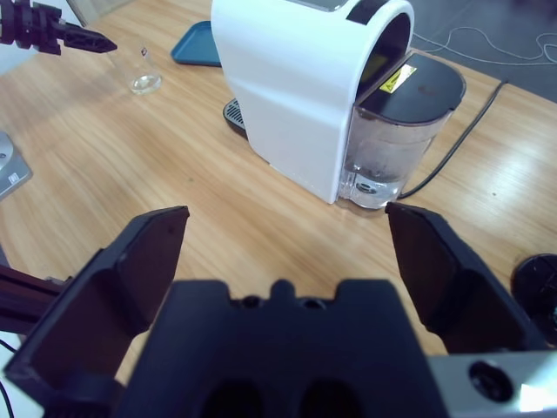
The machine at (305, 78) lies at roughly 24.4 cm from the camera.
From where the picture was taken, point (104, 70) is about 59.7 cm away.
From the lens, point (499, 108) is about 43.8 cm away.
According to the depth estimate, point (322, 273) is 32.8 cm from the camera.
